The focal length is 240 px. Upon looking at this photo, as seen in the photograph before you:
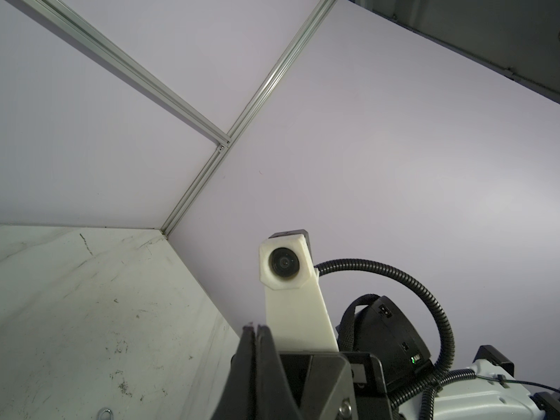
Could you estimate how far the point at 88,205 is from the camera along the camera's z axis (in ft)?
1.851

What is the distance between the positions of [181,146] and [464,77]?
78.8 cm

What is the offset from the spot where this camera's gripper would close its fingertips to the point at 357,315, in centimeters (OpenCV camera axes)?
(8.4, 4.7, 14.7)

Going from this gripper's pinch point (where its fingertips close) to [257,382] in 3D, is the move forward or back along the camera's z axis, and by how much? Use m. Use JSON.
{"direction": "back", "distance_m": 0.027}

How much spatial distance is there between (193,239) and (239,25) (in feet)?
2.073

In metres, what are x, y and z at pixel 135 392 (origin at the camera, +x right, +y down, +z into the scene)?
(-0.248, 0.293, 0.387)

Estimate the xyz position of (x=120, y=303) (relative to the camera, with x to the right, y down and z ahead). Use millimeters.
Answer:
(-349, 190, 487)

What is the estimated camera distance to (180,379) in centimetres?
46.3

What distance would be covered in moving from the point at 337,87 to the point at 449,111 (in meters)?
0.301

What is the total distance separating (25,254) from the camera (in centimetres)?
41.1

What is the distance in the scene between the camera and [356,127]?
0.720 m

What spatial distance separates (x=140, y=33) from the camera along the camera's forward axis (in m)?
0.418

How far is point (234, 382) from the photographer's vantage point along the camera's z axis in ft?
0.218

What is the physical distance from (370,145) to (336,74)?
0.235 meters

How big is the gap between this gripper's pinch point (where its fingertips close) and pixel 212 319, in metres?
0.647

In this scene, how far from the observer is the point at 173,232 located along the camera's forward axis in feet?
2.849

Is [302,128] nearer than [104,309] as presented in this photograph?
No

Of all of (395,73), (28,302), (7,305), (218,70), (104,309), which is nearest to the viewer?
(7,305)

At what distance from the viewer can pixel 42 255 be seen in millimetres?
435

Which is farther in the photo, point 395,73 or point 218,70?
point 395,73

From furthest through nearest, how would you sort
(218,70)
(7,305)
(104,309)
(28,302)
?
(218,70) → (104,309) → (28,302) → (7,305)

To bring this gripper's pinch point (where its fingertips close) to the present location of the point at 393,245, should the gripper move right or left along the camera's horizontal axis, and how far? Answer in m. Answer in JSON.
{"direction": "right", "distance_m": 0.314}

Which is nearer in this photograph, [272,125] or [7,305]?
[7,305]

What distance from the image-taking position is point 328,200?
28.71 inches

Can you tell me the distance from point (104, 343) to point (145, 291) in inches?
6.45

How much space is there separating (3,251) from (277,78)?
31.33 inches

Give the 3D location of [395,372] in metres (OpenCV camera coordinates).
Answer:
(0.093, 0.124, 0.204)
